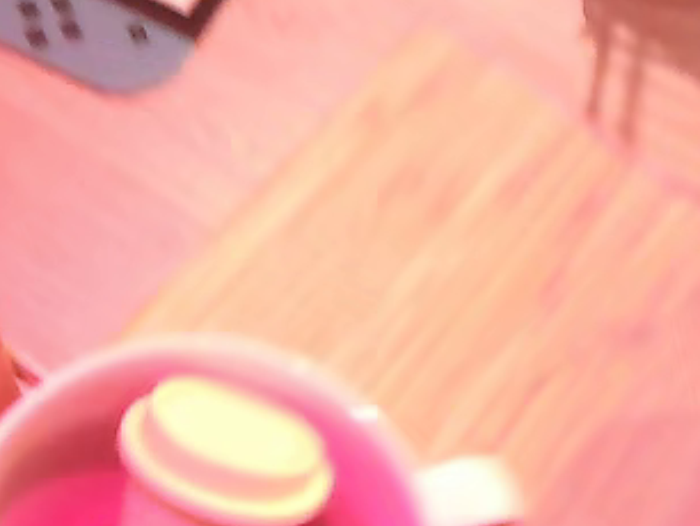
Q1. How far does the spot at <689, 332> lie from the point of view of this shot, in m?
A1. 0.301 m

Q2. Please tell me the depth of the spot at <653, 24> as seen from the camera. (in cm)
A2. 149.1 cm

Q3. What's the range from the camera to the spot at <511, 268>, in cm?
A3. 29.9 cm

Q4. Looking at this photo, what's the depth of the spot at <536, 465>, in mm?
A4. 268 mm

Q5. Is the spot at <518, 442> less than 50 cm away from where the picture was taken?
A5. yep

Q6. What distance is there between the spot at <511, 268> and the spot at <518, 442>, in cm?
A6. 5.3 cm

